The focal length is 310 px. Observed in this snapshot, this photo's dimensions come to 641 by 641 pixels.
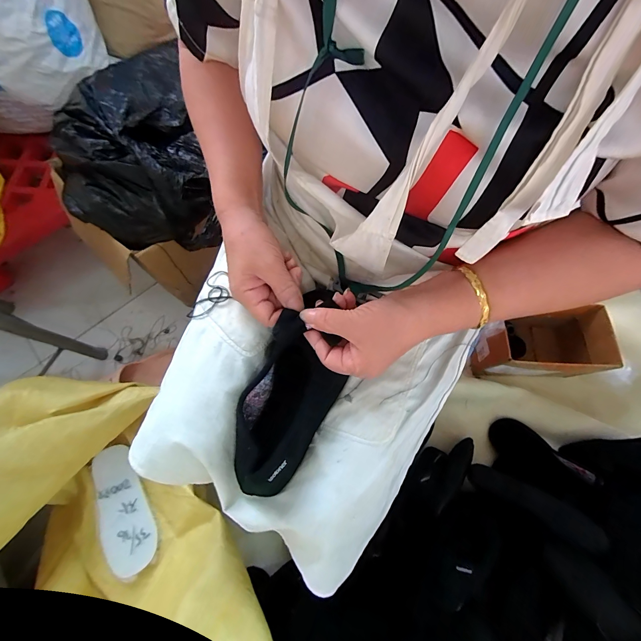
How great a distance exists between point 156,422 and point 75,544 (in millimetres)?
423

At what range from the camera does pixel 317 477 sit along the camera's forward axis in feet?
1.045

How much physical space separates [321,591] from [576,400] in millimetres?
726

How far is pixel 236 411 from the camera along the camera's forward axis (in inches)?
13.11

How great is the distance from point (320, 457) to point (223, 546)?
0.923 ft

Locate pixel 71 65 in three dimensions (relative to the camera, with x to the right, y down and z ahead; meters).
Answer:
(-0.556, -0.570, 0.703)

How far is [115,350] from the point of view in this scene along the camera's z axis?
2.673 ft

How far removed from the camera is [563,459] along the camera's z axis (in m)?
0.653

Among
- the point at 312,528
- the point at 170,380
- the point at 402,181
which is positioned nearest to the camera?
the point at 402,181

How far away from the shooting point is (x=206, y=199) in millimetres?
582

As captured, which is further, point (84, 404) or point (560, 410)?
point (560, 410)

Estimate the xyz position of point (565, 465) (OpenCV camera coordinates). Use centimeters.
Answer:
(50.5, 29.9, 64.7)

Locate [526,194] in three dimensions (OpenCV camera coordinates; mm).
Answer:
(116, -71, 177)

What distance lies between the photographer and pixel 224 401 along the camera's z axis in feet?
1.076

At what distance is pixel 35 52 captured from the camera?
0.653 m

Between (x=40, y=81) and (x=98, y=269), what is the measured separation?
1.519 ft

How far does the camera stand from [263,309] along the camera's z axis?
319 mm

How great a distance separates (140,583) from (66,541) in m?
0.166

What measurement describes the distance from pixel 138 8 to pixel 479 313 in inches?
41.99

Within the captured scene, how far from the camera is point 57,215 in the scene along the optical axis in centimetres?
78.5

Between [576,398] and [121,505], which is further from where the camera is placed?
[576,398]

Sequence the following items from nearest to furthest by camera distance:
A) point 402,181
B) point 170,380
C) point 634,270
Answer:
point 402,181 → point 634,270 → point 170,380
